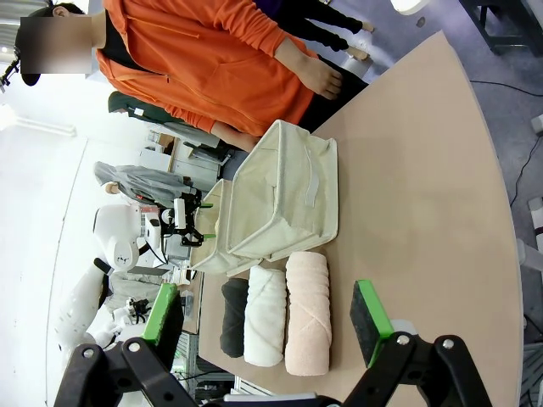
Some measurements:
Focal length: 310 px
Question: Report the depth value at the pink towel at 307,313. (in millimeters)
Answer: 491 millimeters

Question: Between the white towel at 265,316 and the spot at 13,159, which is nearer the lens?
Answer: The white towel at 265,316

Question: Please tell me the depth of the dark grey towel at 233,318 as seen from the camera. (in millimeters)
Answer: 755 millimeters

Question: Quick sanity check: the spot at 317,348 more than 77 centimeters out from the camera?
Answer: No

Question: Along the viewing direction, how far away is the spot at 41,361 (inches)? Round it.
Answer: 134 inches

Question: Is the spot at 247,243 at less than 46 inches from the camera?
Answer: Yes

